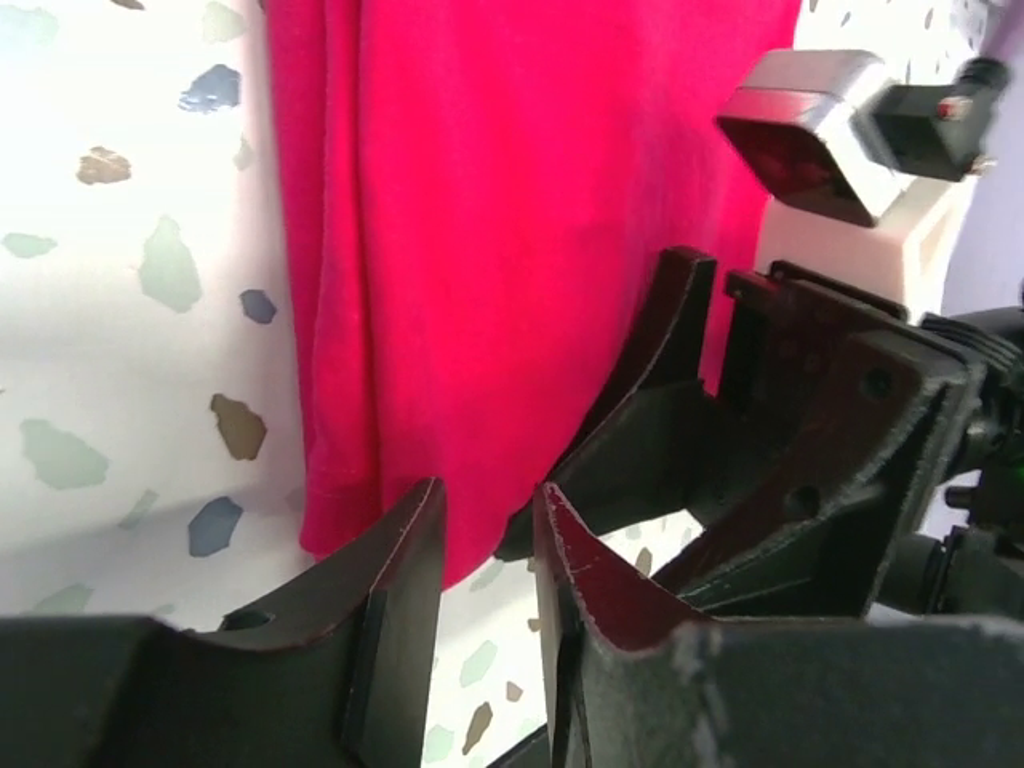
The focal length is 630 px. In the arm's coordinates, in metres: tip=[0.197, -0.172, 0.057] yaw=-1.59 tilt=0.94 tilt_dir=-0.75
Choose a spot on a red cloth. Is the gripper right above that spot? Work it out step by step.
Red cloth: at (445, 356)
Where the gripper would land: (423, 465)
Offset right in the image: about 0.013 m
Offset up in the image: about 0.027 m
Image right, in the arm's axes = (cos(yaw), sin(yaw)) = (cos(-1.59), sin(-1.59)) = (-0.019, -1.000)
Image up, in the arm's axes = (-sin(yaw), cos(yaw)) = (1.000, -0.019)
Move = offset right * image right + offset up * image up = 0.013 * (-0.019, -1.000) + 0.027 * (1.000, -0.019) = (0.027, -0.014) m
New position = tip + move = (0.197, -0.172) + (0.027, -0.014) = (0.224, -0.186) m
Length of the move = sqrt(0.027^2 + (-0.014)^2) = 0.030 m
Lined up (within 0.02 m)? 0.030 >= 0.02, so no
